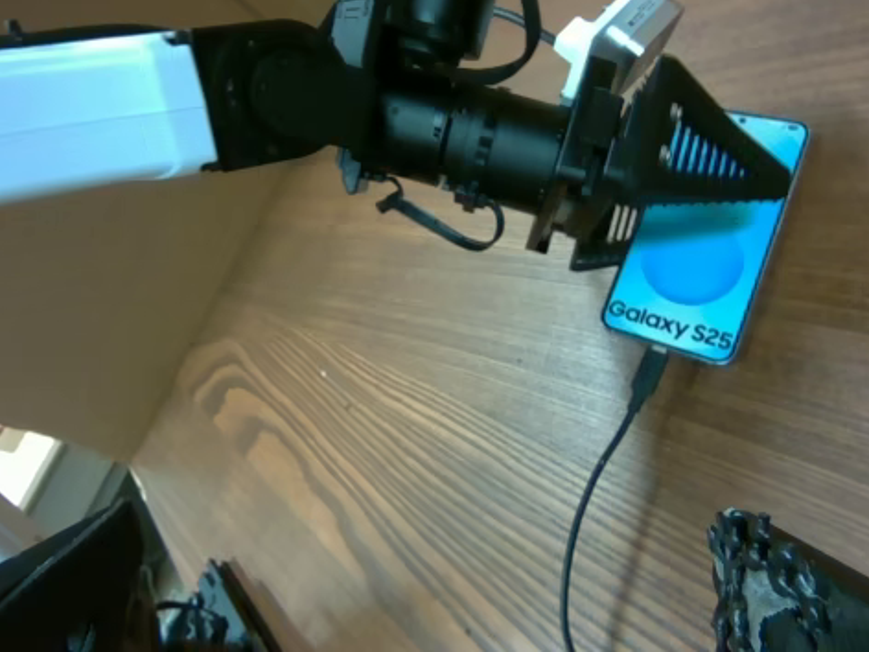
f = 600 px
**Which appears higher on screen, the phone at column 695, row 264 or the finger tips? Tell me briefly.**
The phone at column 695, row 264 is higher in the image.

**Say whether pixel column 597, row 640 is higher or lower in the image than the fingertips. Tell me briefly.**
In the image, pixel column 597, row 640 appears lower than the fingertips.

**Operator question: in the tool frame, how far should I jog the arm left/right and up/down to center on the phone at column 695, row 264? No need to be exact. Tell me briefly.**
Go 15 centimeters to the right and 4 centimeters down.

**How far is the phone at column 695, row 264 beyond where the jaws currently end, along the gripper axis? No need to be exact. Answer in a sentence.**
Counting only the direction the gripper points, the phone at column 695, row 264 is ahead of the jaw tips by 24 centimeters.

